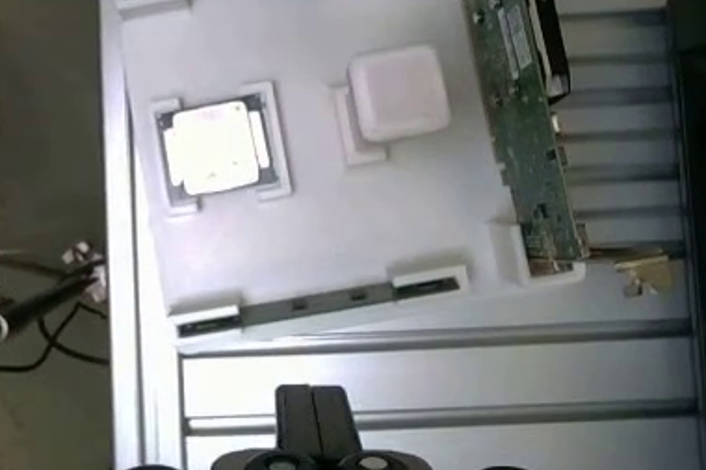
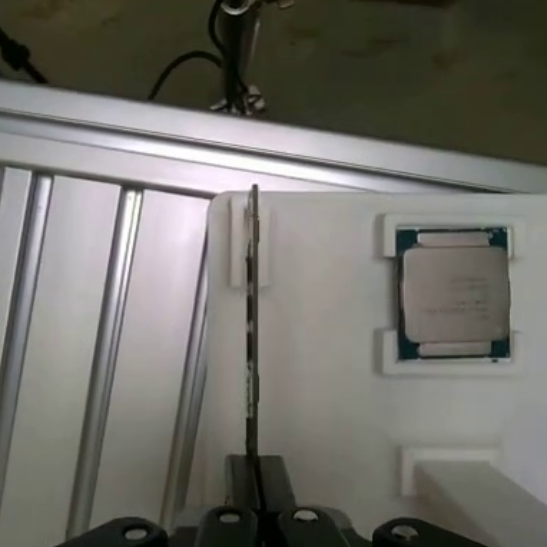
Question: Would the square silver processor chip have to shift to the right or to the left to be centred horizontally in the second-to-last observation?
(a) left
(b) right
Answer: (b)

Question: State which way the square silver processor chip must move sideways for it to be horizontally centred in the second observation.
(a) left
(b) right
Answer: (a)

